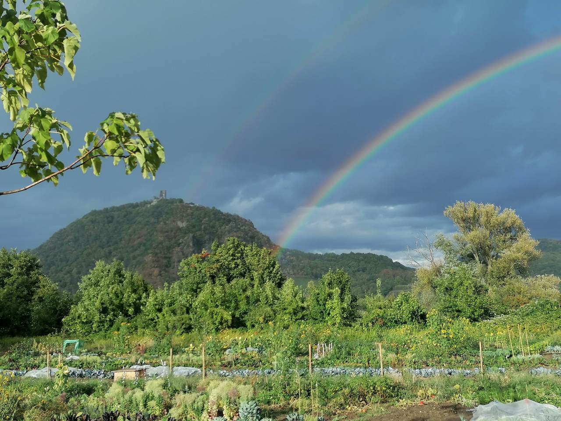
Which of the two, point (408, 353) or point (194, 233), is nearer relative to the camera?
point (408, 353)

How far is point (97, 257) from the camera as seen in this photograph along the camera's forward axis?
55031 mm

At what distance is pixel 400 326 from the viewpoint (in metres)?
18.5

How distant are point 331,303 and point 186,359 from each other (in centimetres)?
777

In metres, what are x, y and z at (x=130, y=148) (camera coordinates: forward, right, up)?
(2.48, -0.84, 0.35)

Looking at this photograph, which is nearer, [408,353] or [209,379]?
[209,379]

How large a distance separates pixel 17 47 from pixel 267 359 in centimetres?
1106

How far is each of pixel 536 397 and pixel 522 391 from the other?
45 cm

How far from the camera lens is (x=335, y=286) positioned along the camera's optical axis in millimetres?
21000

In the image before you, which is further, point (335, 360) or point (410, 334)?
point (410, 334)

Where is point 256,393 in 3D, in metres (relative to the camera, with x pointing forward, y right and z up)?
(8.12, -0.44, -3.32)

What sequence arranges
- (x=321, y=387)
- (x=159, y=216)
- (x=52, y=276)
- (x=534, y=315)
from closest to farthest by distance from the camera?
1. (x=321, y=387)
2. (x=534, y=315)
3. (x=52, y=276)
4. (x=159, y=216)

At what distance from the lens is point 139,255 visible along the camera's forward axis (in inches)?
2112

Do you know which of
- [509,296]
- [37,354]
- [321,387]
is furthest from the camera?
[509,296]

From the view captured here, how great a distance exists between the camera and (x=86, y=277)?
22594mm

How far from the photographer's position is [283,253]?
61219 mm

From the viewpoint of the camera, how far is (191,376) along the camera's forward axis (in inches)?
388

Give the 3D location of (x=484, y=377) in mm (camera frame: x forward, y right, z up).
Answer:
(8961, 4095, -3356)

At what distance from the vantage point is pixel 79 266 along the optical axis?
175 feet

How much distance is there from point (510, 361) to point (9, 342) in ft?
60.1

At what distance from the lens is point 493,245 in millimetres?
31250

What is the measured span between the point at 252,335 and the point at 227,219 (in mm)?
45083

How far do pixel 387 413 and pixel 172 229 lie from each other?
52.7 meters
